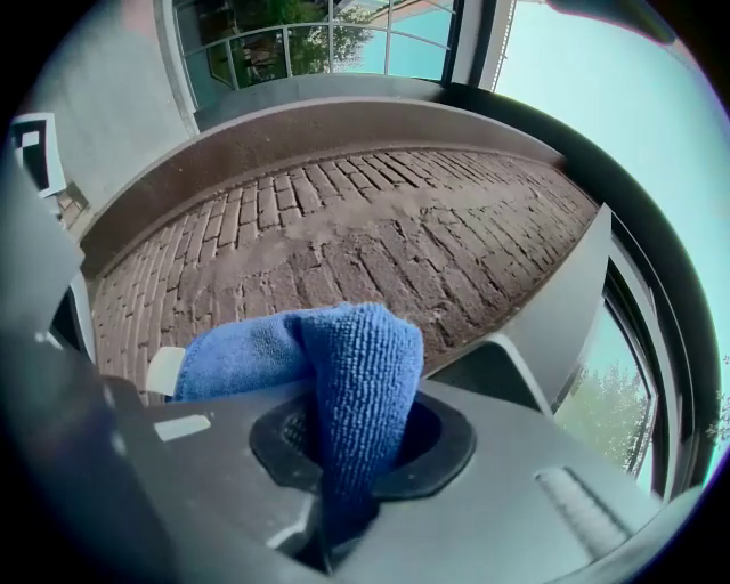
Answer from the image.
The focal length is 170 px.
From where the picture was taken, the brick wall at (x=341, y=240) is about 15.4 in away.
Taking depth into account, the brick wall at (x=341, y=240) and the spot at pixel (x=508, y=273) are 16.6 in apart.
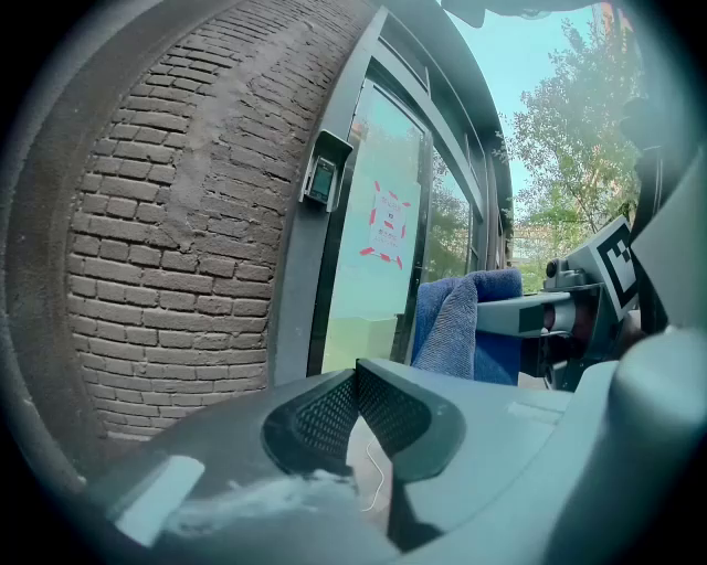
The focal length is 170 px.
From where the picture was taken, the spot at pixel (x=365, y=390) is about 3.7 in away.
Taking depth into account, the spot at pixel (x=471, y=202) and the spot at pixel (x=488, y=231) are 41.8 in apart.
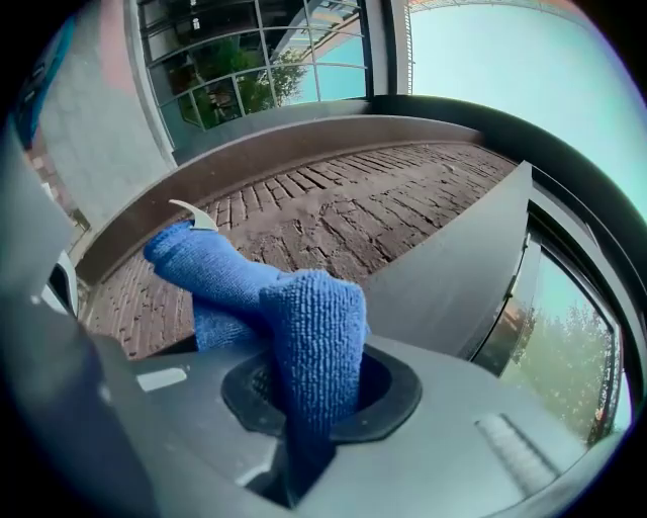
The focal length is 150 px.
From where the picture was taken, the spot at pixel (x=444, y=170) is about 26.6 in away.
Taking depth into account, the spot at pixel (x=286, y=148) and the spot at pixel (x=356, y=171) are 16.3 in apart.
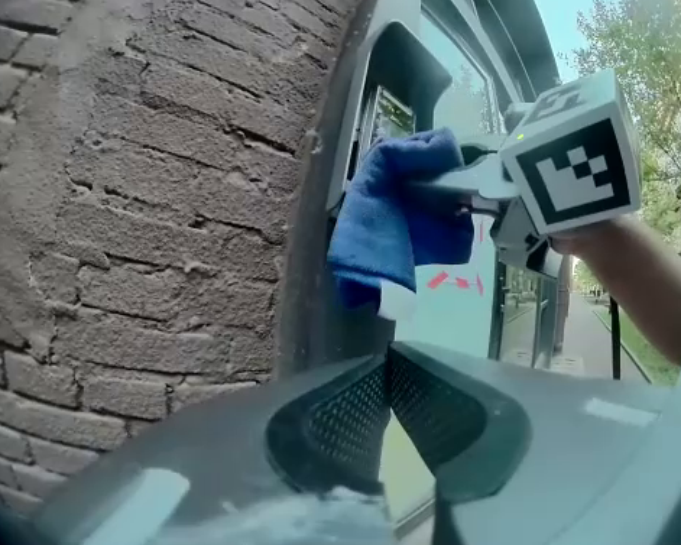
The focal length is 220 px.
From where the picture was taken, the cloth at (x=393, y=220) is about 6.7 in away.
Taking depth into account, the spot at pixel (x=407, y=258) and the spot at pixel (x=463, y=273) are 26.0 in apart.
